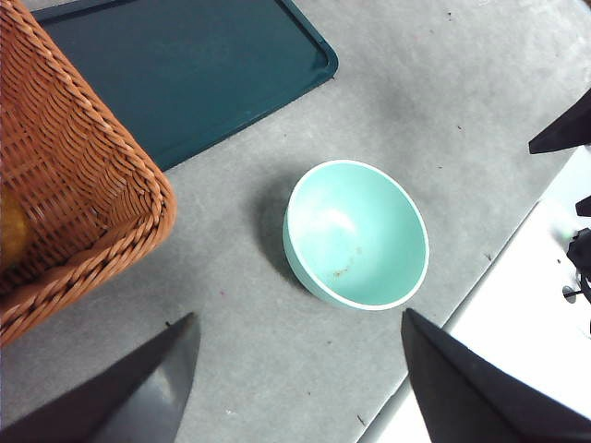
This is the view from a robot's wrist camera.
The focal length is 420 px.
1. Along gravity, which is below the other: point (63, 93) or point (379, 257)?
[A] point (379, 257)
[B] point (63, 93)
[A]
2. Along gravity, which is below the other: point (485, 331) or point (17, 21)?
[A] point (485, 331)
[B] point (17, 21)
[A]
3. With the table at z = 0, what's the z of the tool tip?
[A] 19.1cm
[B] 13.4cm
[A]
